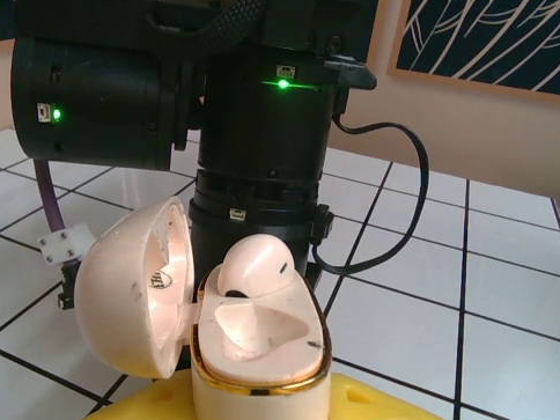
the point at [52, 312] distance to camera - 0.319 meters
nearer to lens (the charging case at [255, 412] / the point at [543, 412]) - The charging case at [255, 412]
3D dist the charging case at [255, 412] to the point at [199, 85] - 0.152 meters
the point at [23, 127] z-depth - 0.164 meters
